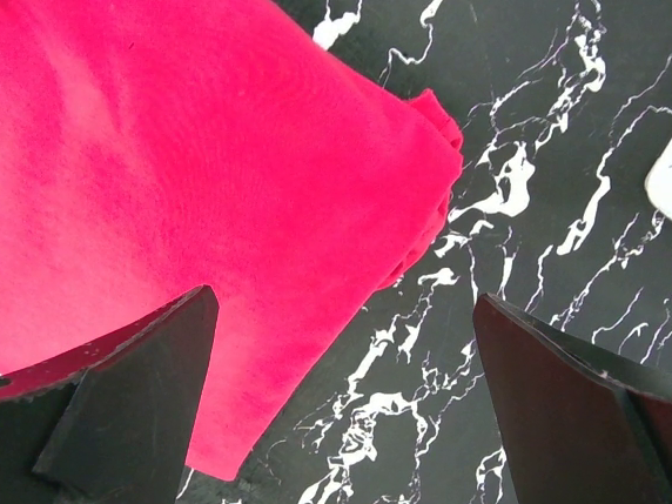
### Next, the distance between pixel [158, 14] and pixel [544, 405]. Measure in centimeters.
In the real scene, pixel [158, 14] and pixel [544, 405] are separated by 17.1cm, point to point.

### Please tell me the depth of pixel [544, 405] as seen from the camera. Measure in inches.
The depth of pixel [544, 405] is 3.8in.

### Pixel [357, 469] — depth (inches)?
The camera sees pixel [357, 469] at a depth of 10.5in.

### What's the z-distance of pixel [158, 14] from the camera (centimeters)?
Pixel [158, 14] has a depth from the camera of 16.1cm.

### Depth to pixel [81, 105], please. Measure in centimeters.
The z-distance from the camera to pixel [81, 105] is 16.3cm.

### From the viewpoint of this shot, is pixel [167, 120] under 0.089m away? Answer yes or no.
no

